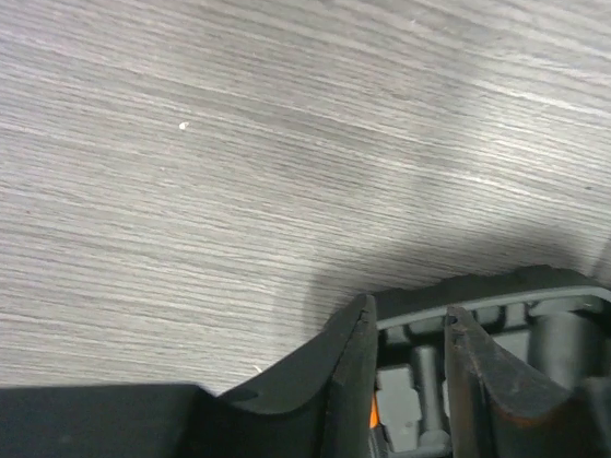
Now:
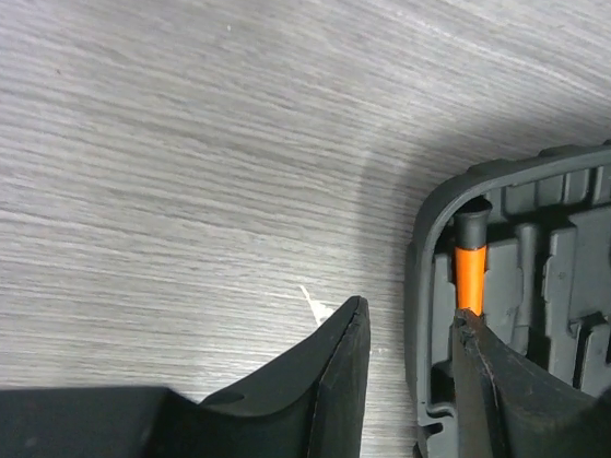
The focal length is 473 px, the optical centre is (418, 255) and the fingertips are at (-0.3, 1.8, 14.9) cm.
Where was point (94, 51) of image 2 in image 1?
[54, 195]
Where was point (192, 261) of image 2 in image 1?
[158, 347]
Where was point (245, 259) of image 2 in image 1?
[203, 346]
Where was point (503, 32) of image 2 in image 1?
[429, 149]
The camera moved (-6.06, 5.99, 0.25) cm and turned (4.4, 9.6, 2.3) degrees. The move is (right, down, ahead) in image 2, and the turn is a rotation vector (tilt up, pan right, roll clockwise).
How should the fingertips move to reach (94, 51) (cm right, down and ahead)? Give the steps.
In image 1: (54, 195)
Lens distortion: small
Without the rotation = (54, 195) rotated by (-4.4, -9.6, -2.3) degrees = (-91, 244)
Disparity in y = 244 - 51 = 193 px
Pixels from centre = 244 - 255 = -11 px
Depth = (focal length × move down - pixels from centre × move ahead) / disparity = (473 × 5.99 - (-11) × 0.25) / 193 = (2833.27 - (-2.75)) / 193 = 2836.02 / 193 = 14.7 cm
Right of the camera = (x - centre x) × depth / focal length = (94 - 418) × 14.7 / 473 = -10.1 cm
Down from the camera = (y - centre y) × depth / focal length = (51 - 255) × 14.7 / 473 = -6.3 cm
From the fingertips = (right, down, depth) - fingertips = (-10.1, -6.3, 14.7) - (-0.3, 1.8, 14.9) = (-9.8, -8.1, -0.2) cm
Between the fingers? no
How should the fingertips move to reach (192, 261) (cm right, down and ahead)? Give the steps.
In image 1: (158, 347)
Lens distortion: small
Without the rotation = (158, 347) rotated by (-4.4, -9.6, -2.3) degrees = (42, 413)
Disparity in y = 413 - 261 = 152 px
Pixels from centre = 413 - 255 = 158 px
Depth = (focal length × move down - pixels from centre × move ahead) / disparity = (473 × 5.99 - 158 × 0.25) / 152 = (2833.27 - 39.5) / 152 = 2793.77 / 152 = 18.4 cm
Right of the camera = (x - centre x) × depth / focal length = (192 - 418) × 18.4 / 473 = -8.8 cm
Down from the camera = (y - centre y) × depth / focal length = (261 - 255) × 18.4 / 473 = 0.2 cm
From the fingertips = (right, down, depth) - fingertips = (-8.8, 0.2, 18.4) - (-0.3, 1.8, 14.9) = (-8.5, -1.6, 3.5) cm
Between the fingers? no
